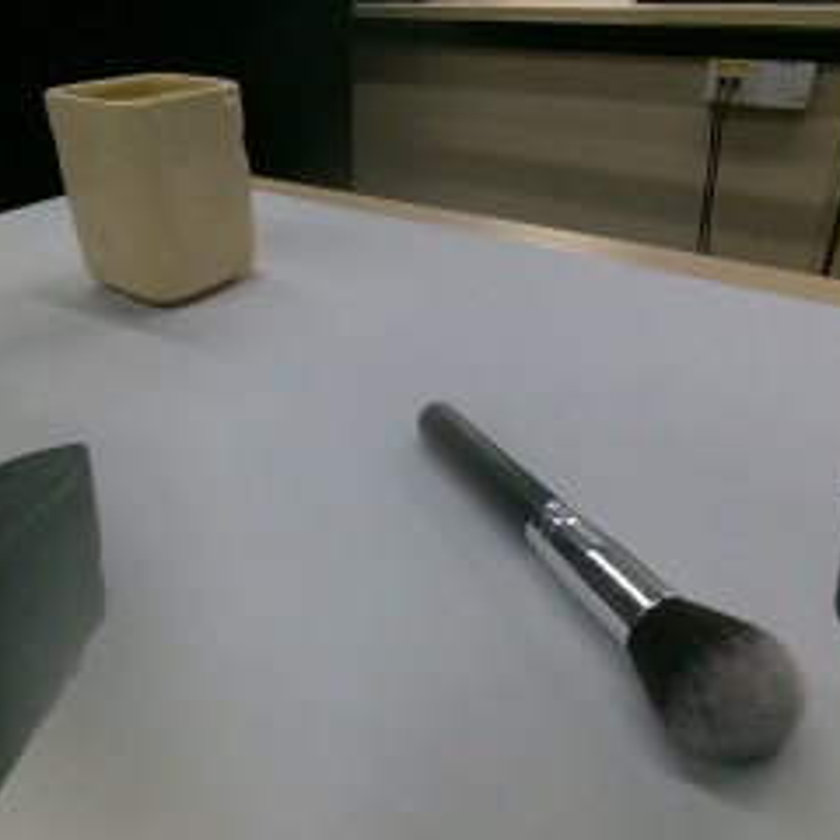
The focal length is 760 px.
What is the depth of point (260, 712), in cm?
19.2
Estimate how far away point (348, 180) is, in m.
1.41
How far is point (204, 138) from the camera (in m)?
0.39
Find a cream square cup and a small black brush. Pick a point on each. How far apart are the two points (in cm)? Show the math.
Cream square cup: pixel (148, 131), depth: about 36.9 cm
Small black brush: pixel (722, 677), depth: about 16.8 cm
Offset in the image plane: about 27.6 cm
Depth offset = 36.9 - 16.8 = 20.1 cm
Straight-line distance = sqrt(offset in the image plane^2 + depth offset^2) = sqrt(27.6^2 + 20.1^2) = 34.1 cm
